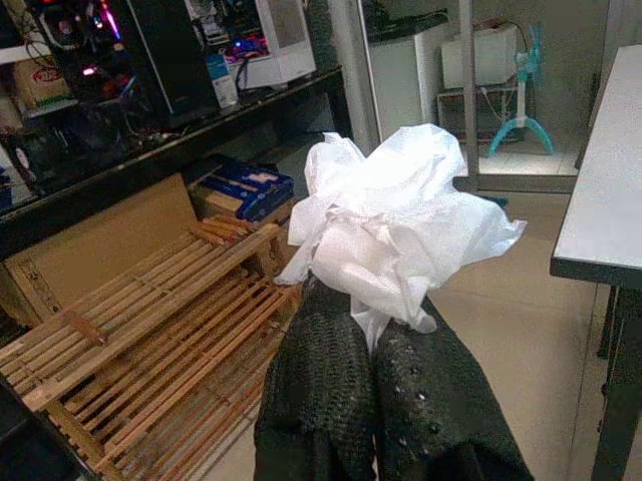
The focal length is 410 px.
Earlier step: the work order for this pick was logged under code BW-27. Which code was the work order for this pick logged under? BW-27
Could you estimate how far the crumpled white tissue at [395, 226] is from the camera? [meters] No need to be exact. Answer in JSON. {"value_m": 0.07}
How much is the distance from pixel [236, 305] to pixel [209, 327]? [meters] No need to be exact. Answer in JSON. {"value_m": 0.09}
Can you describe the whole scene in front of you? A dark gripper with a textured surface holds a thin white sheet in an indoor room. On the left, computer cases sit on a dark shelf above a slatted wooden rack, and a pale table stands on the right. Behind a glass partition at the back, there is a light blue fan on a tiled floor.
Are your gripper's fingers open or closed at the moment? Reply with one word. Closed
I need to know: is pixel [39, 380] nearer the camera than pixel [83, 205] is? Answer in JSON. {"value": true}
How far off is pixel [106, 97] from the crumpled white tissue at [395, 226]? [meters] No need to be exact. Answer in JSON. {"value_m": 1.29}
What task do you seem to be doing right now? Holding up crumpled white material
